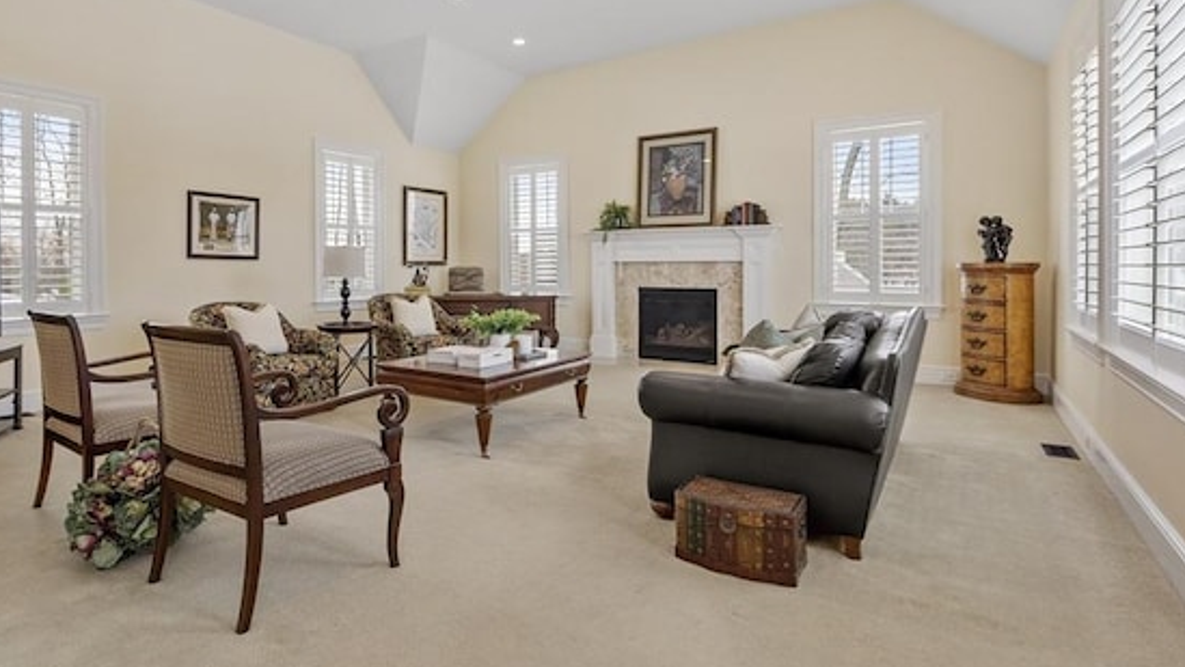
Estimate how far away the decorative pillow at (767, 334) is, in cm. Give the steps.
Edge pixels: (744, 335), (790, 340)
Physical size: about 25.5 cm
Size in the image = sqrt((790 - 744)^2 + (340 - 335)^2) = 46 px
Focal length: about 670 px
Distance from the camera = focal length * physical size / size in the image = 670 * 25.5 / 46 = 371.4 cm
